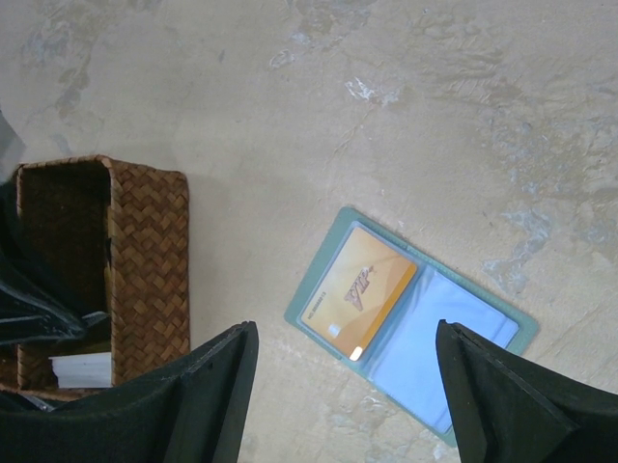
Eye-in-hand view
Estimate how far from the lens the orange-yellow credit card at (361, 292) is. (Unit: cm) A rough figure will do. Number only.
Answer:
31
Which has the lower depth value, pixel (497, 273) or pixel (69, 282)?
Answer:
pixel (497, 273)
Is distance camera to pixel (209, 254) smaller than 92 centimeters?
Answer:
Yes
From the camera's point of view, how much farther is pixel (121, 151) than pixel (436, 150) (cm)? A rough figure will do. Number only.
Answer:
14
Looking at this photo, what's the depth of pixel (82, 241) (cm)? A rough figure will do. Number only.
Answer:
42
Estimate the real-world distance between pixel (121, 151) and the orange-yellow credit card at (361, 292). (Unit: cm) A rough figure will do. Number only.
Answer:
29
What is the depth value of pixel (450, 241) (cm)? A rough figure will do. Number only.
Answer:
29
